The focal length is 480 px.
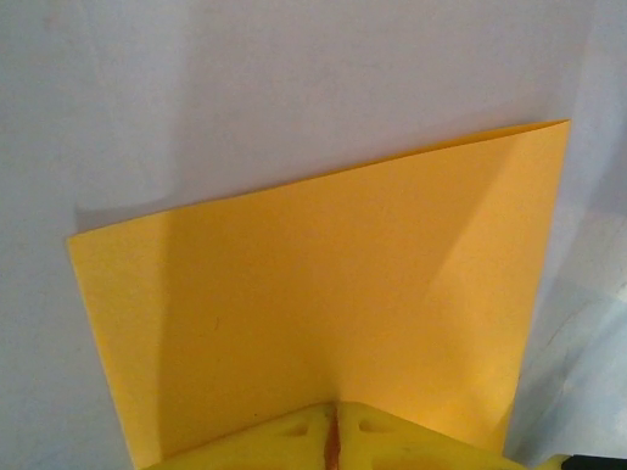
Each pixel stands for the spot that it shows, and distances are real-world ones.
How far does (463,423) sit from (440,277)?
0.169ft

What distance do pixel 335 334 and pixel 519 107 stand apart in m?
0.060

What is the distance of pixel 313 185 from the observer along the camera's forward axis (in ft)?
0.235

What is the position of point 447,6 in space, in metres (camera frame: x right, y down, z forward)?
(0.022, -0.037, 0.078)

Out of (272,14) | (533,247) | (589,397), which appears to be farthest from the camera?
(589,397)

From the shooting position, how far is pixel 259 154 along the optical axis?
0.065 m

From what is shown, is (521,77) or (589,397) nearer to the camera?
(521,77)

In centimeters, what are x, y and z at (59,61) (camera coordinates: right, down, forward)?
(-2.5, -1.7, 4.8)

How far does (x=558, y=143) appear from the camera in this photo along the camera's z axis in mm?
108

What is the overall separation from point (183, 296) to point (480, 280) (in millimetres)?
70

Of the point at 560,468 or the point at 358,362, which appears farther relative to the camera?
the point at 560,468

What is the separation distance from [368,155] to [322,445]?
4.6 centimetres

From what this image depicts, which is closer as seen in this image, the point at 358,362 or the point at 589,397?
the point at 358,362

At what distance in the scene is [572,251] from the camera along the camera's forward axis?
13.6cm

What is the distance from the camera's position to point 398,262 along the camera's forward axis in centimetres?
8.9

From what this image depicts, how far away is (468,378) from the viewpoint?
0.118 meters

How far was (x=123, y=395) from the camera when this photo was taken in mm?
64

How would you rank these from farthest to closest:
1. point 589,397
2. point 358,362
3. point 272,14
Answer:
point 589,397 > point 358,362 > point 272,14

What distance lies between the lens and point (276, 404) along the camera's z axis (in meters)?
0.081

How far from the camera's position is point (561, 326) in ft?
0.485

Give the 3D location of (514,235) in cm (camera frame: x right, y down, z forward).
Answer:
(4.7, 0.0, 11.0)

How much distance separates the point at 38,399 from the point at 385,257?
57mm

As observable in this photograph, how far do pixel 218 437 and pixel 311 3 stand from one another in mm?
65
